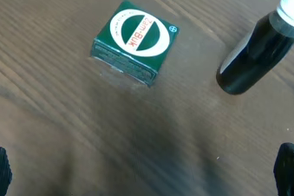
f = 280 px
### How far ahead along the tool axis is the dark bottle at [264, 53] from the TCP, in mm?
143 millimeters

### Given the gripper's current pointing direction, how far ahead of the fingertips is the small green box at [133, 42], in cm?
15.9 centimeters

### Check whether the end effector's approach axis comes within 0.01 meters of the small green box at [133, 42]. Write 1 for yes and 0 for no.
0

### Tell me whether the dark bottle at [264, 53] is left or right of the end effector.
right

